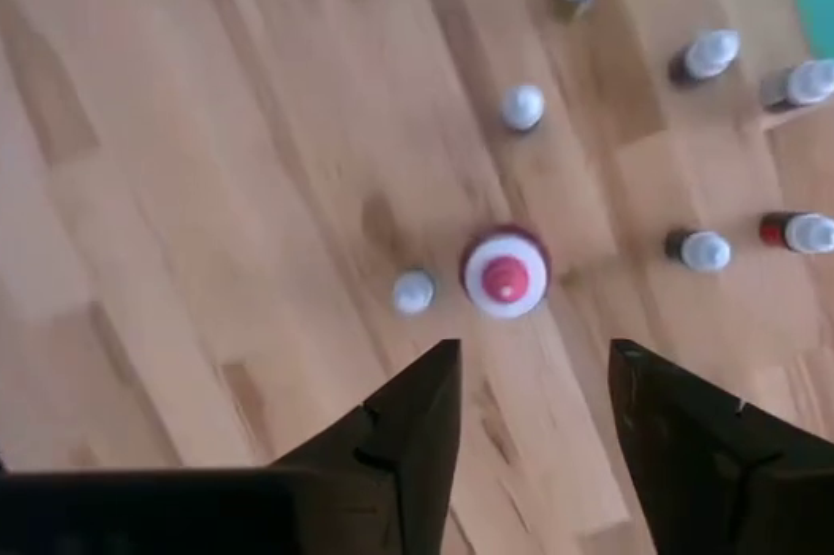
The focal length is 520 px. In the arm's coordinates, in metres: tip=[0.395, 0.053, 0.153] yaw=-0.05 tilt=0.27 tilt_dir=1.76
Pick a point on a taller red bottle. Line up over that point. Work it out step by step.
Taller red bottle: pixel (504, 273)
Where the gripper would land: (536, 309)
Gap right in the picture ≈ -0.010 m
Gap up in the picture ≈ 0.013 m
Picture right, in the arm's axes = (cos(yaw), sin(yaw)) = (cos(-0.05), sin(-0.05)) = (0.999, -0.050)
Picture up, in the arm's axes = (-sin(yaw), cos(yaw)) = (0.050, 0.999)
Move = gap right · picture right + gap up · picture up = -0.010 · (0.999, -0.050) + 0.013 · (0.050, 0.999) = (-0.009, 0.013) m
Goal = tip + move = (0.395, 0.053) + (-0.009, 0.013) = (0.386, 0.066) m
Length of the move = √((-0.009)² + 0.013²) = 0.016 m
Lined up before moving (within 0.02 m)? 0.016 < 0.02, so yes
